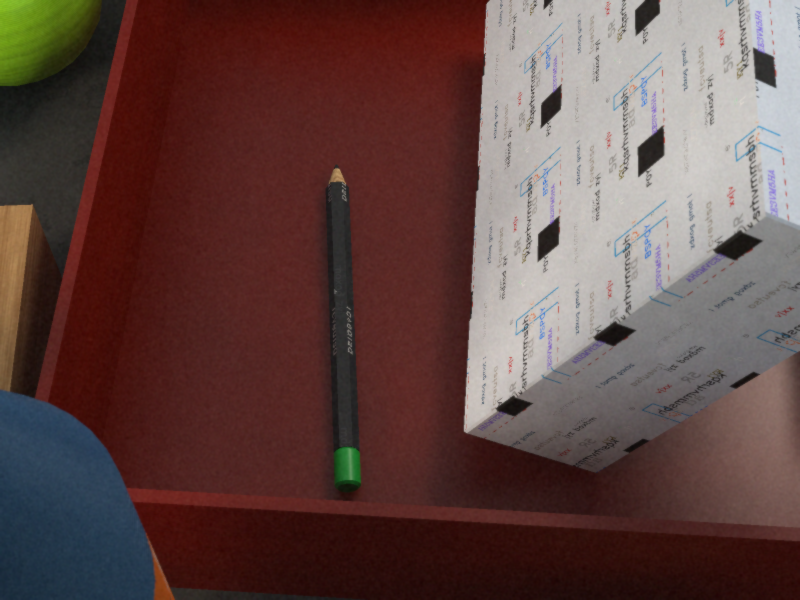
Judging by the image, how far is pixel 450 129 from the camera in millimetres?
613

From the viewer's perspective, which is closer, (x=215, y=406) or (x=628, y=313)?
(x=628, y=313)

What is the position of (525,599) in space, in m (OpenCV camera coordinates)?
(0.043, 0.103, 0.496)

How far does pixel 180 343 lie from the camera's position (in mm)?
560

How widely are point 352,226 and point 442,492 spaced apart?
0.123 meters

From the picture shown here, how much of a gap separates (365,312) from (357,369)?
0.026 metres

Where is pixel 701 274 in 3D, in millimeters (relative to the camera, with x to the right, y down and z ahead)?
(86, -7, 410)

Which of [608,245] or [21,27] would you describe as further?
[21,27]

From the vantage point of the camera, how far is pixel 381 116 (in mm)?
618

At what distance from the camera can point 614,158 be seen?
0.469m

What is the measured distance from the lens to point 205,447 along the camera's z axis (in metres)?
0.536

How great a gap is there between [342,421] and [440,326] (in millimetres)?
59

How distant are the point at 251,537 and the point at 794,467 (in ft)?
0.668

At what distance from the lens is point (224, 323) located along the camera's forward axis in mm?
565

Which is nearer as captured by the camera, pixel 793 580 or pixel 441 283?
pixel 793 580

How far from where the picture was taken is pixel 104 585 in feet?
1.026

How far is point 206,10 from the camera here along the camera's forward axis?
652mm

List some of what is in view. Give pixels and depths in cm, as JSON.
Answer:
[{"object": "pencil", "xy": [342, 336], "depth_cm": 55.0}]
